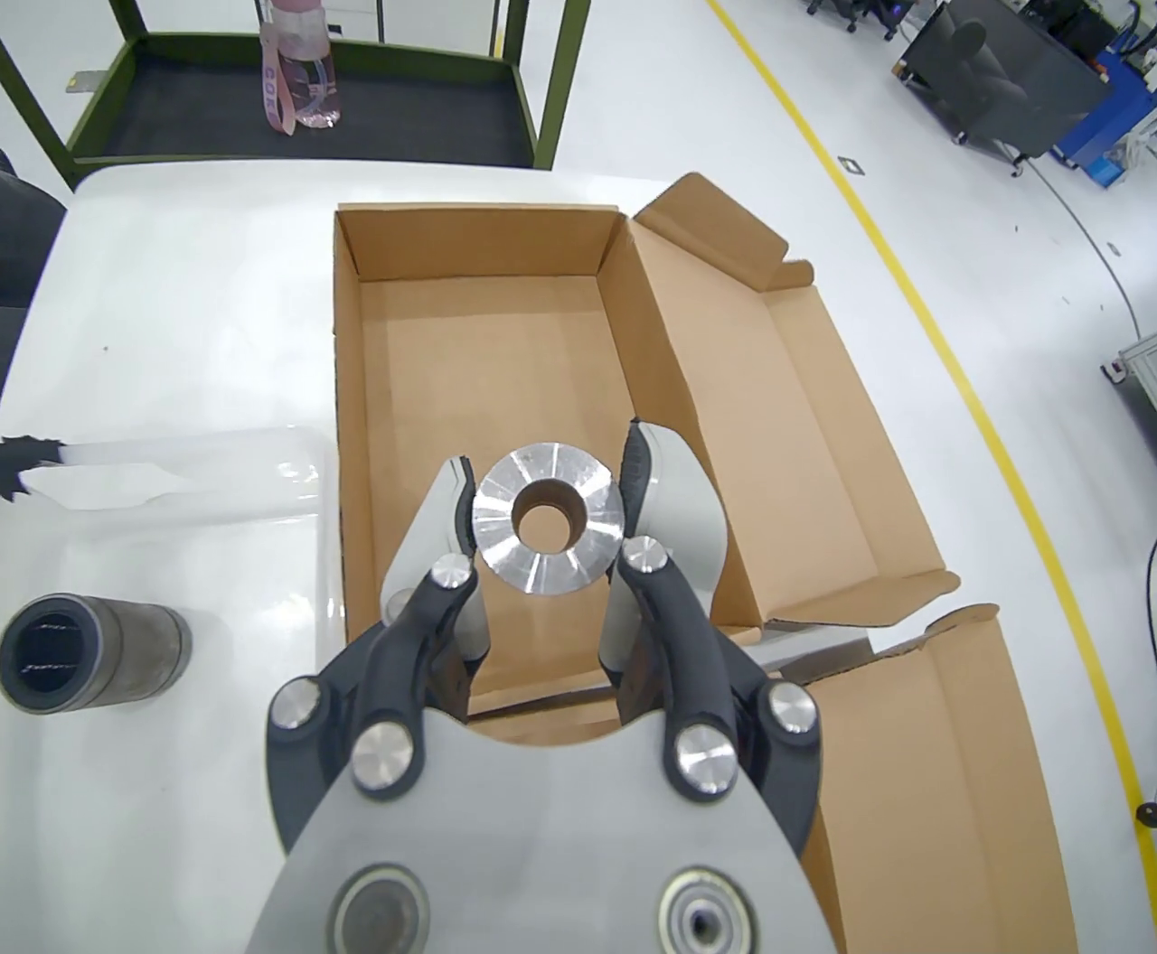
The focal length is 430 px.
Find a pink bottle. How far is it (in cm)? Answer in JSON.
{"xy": [303, 38], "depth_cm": 56.3}
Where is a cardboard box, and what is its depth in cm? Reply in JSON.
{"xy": [488, 329], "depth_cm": 34.8}
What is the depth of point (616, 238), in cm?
35.1
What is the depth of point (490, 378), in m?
0.33
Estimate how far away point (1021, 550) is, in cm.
119.3
